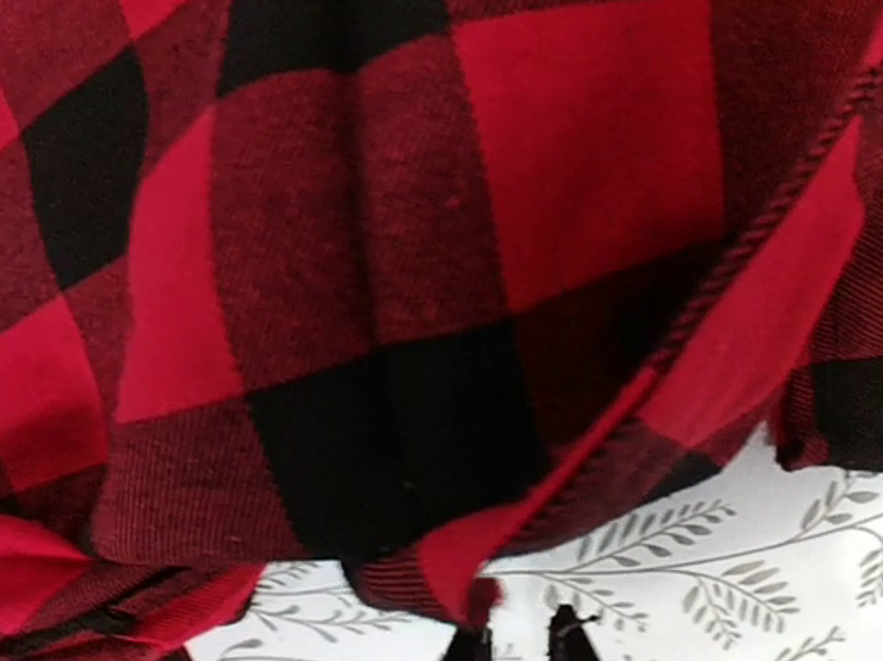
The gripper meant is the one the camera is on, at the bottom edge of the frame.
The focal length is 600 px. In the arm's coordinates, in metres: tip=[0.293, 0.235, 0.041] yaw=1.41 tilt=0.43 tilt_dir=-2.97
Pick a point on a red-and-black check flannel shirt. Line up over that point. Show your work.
Red-and-black check flannel shirt: at (396, 240)
Where the gripper would land: (540, 553)
Error right in the picture ≈ -0.011 m
Error up in the picture ≈ 0.063 m
Picture right, in the arm's axes = (cos(yaw), sin(yaw)) = (cos(1.41), sin(1.41)) = (0.160, 0.987)
Picture up, in the arm's axes = (-sin(yaw), cos(yaw)) = (-0.987, 0.160)
Move = error right × picture right + error up × picture up = -0.011 × (0.160, 0.987) + 0.063 × (-0.987, 0.160) = (-0.064, -0.001) m
Target = tip + move = (0.293, 0.235) + (-0.064, -0.001) = (0.229, 0.234) m
Distance to move = √((-0.064)² + (-0.001)²) = 0.064 m
Lined up before the move (within 0.02 m)? 0.064 ≥ 0.02, so no
